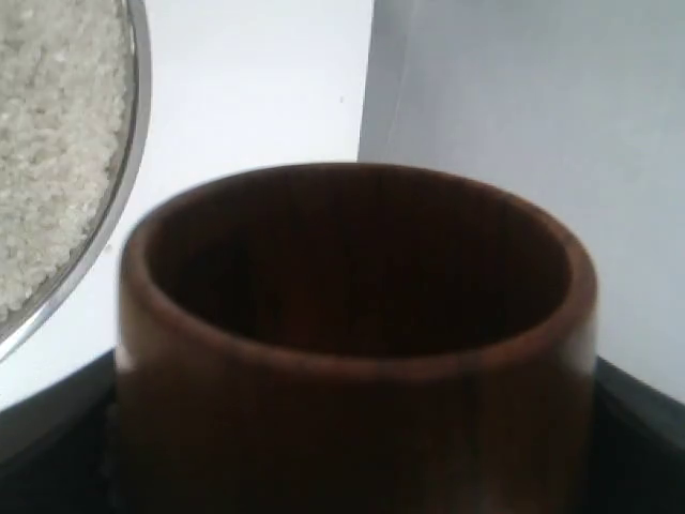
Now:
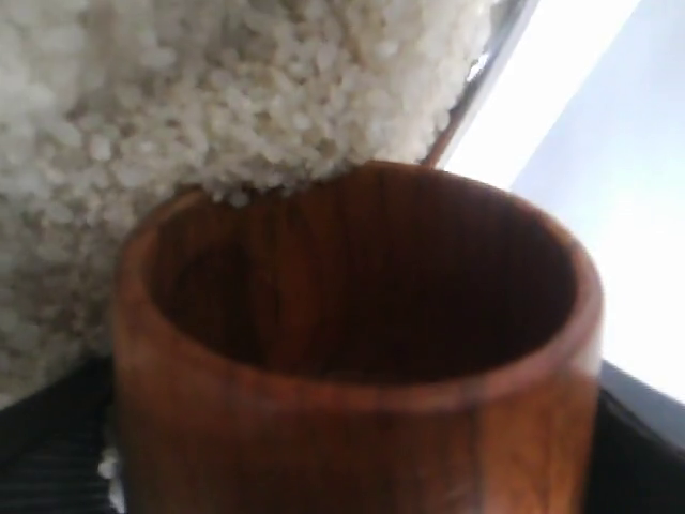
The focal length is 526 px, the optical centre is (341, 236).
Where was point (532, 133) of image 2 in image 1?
[336, 76]
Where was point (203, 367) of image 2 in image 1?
on the gripper
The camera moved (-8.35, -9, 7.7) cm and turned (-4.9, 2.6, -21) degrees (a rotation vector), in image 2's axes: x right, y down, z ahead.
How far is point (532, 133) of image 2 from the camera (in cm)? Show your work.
Match in image 1: (336, 76)
Lens distortion: small
Corrected for the turn = (336, 76) rotated by (4.9, -2.6, 21) degrees = (380, 31)
Parallax in x = 380 - 532 = -152 px
Pixels from centre = 380 - 341 = 39 px
Depth = (focal length * move right - pixels from centre * move ahead) / parallax = (526 * (-8.35) - 39 * 7.7) / (-152) = (-4392.1 - 300.3) / (-152) = -4692.4 / (-152) = 30.9 cm
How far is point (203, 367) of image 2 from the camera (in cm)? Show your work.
Match in image 1: it moves with the camera, so can't triangulate
Depth by eye: about 6.0 cm
